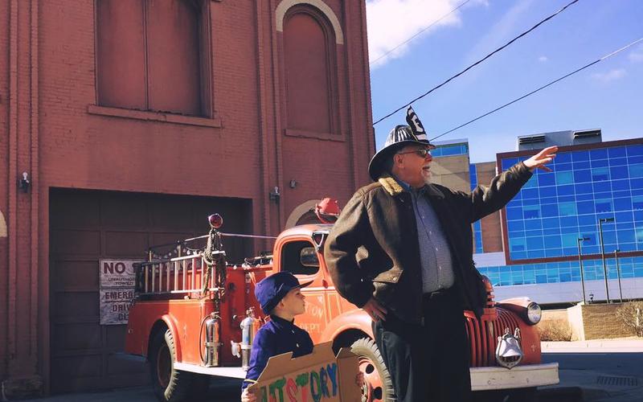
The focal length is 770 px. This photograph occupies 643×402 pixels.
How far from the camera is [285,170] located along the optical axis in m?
14.3

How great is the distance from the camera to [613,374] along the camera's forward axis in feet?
39.1

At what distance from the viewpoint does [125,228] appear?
12961 mm

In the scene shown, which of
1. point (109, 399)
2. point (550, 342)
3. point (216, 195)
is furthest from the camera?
point (550, 342)

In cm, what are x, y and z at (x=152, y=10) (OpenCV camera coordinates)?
(-300, -339, 1370)

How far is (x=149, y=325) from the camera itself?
1038 cm

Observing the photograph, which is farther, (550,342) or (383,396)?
(550,342)

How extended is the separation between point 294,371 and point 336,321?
4.07m

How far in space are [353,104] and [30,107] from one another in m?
6.25

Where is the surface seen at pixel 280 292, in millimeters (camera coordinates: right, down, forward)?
(-226, 499, 4219)

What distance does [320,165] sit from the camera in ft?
48.6

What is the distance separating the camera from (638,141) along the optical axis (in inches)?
2911

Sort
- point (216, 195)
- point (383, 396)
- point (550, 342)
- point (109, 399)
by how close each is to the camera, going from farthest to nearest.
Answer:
point (550, 342) → point (216, 195) → point (109, 399) → point (383, 396)

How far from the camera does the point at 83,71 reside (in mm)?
12484

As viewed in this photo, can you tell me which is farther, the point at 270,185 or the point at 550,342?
the point at 550,342

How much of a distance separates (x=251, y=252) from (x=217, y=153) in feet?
5.99

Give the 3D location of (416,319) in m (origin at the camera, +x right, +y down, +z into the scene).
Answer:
(0.48, 0.59, 3.87)

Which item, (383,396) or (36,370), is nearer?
(383,396)

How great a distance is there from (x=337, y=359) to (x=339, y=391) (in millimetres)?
158

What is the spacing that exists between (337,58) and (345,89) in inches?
25.1

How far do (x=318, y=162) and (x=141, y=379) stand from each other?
5.13 m

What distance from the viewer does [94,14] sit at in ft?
41.9

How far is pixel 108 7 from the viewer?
13.2 metres
